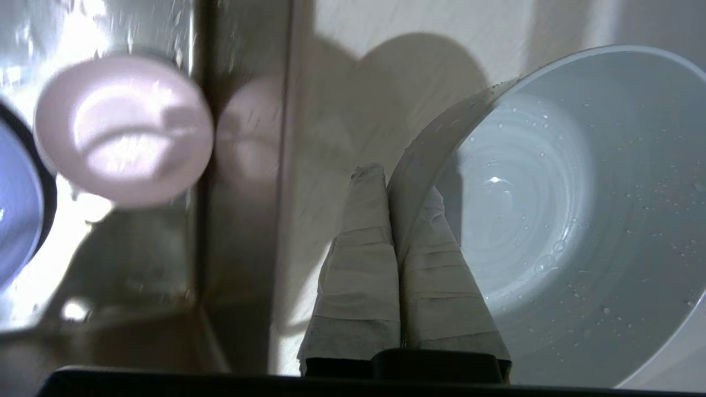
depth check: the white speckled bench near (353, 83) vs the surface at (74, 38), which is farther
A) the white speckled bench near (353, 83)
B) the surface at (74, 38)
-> B)
